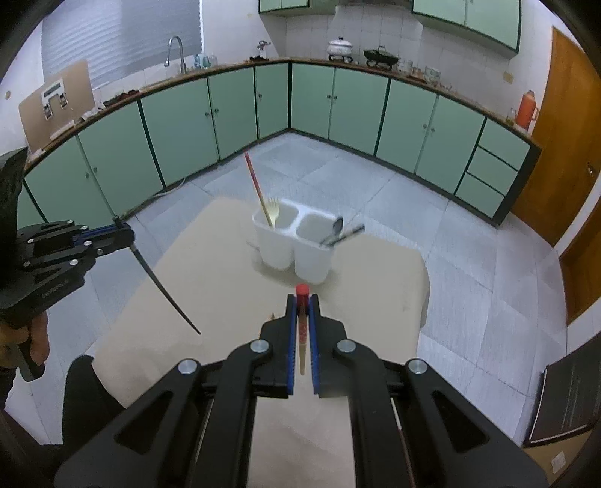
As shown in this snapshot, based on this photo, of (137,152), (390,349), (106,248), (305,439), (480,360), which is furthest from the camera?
(137,152)

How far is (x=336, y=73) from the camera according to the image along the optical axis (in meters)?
1.456

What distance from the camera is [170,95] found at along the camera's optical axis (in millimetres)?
1045

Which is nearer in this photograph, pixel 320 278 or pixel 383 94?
pixel 320 278

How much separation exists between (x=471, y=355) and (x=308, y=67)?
2.319m

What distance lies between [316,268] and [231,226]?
25.5cm

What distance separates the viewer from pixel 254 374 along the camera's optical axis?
2.66 inches

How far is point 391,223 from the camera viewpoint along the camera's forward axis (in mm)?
1324

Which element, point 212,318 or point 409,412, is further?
point 212,318

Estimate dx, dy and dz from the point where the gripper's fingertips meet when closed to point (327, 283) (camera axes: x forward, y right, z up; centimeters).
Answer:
(32.7, 5.2, -3.8)

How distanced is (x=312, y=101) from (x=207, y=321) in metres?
2.014

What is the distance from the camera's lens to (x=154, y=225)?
1253mm

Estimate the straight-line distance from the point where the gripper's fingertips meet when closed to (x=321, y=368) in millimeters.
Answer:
57

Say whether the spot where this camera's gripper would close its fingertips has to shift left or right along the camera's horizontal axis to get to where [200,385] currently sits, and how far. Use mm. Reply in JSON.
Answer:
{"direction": "left", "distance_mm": 34}

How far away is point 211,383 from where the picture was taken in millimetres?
62

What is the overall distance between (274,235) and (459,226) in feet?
4.919

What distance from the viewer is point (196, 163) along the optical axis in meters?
1.514

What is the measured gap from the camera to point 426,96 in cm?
116.4

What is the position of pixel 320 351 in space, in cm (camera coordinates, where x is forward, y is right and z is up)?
(7.9, 0.7, -3.9)

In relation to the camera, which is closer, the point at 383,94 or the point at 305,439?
the point at 305,439

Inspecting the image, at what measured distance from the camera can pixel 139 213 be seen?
4.347 feet

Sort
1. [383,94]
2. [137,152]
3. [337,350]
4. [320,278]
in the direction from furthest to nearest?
1. [383,94]
2. [137,152]
3. [320,278]
4. [337,350]

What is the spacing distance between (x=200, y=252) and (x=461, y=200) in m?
1.809

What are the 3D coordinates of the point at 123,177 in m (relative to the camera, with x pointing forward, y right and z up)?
(1.103, -1.142, 0.438)

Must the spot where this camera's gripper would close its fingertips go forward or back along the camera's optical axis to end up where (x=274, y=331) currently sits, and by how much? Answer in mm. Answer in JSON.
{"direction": "back", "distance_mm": 37}

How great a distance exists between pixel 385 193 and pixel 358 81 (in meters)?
0.911

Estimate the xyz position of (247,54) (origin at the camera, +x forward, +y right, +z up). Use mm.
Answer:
(1670, -536, 1912)
